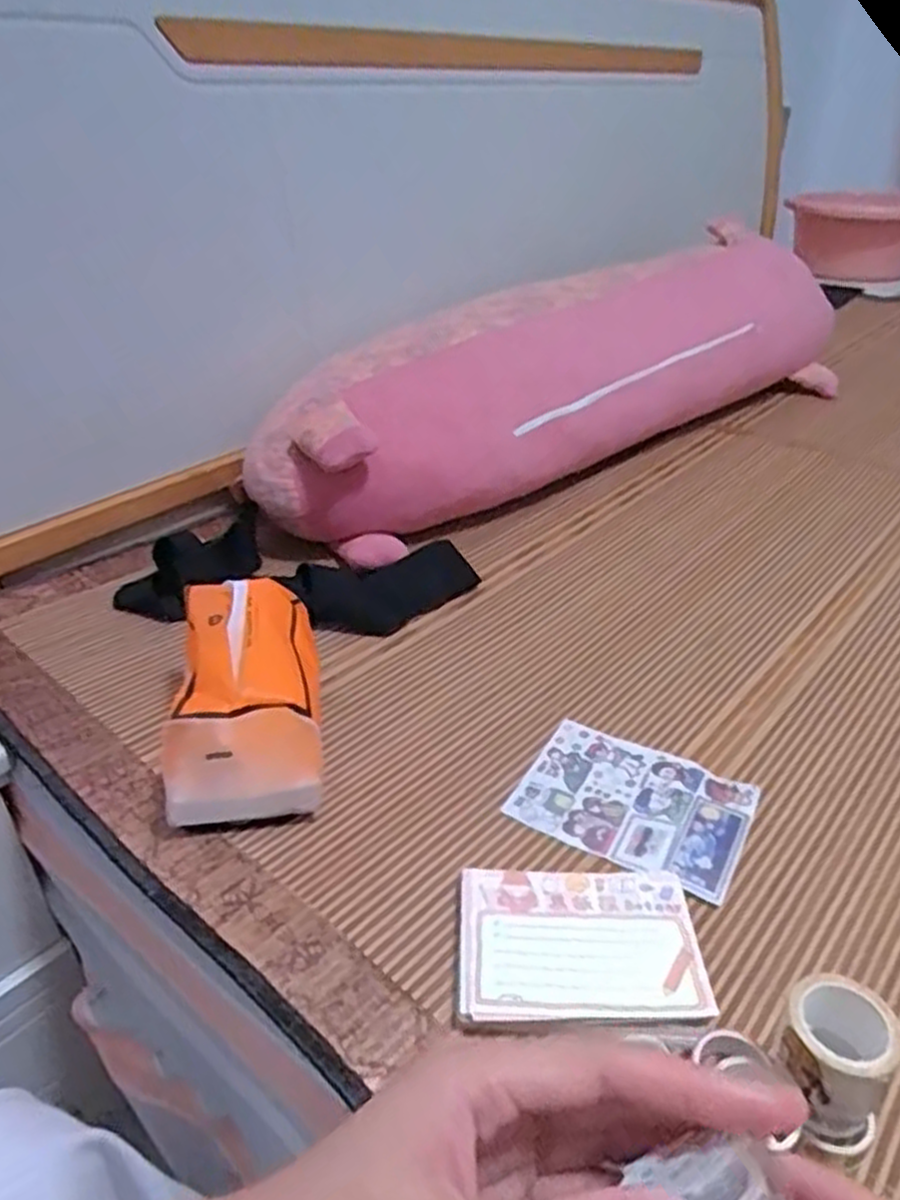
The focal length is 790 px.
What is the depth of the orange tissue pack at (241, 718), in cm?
49.9
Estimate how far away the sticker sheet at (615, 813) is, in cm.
49.6
